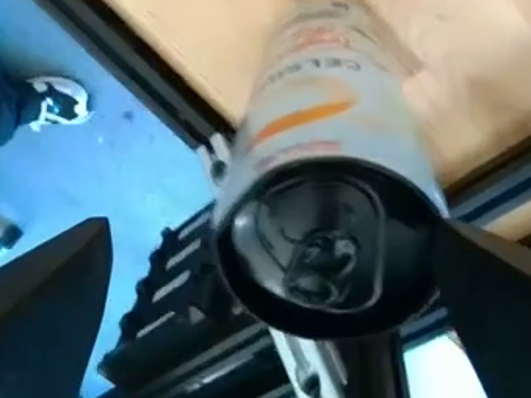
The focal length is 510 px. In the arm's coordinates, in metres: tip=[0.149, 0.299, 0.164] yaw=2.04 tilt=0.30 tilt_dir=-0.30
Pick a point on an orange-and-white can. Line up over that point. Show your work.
Orange-and-white can: at (329, 155)
Where the gripper would land: (286, 236)
Gap right in the image ≈ 0.007 m
Gap up in the image ≈ 0.020 m
Image right, in the arm's axes = (cos(yaw), sin(yaw)) = (cos(2.04), sin(2.04)) = (-0.452, 0.892)
Image up, in the arm's axes = (-sin(yaw), cos(yaw)) = (-0.892, -0.452)
Move = gap right × image right + gap up × image up = 0.007 × (-0.452, 0.892) + 0.020 × (-0.892, -0.452) = (-0.021, -0.003) m
Target = tip + move = (0.149, 0.299) + (-0.021, -0.003) = (0.128, 0.296) m
Length of the move = √((-0.021)² + (-0.003)²) = 0.021 m
Already lined up (within 0.02 m)? 0.021 ≥ 0.02, so no
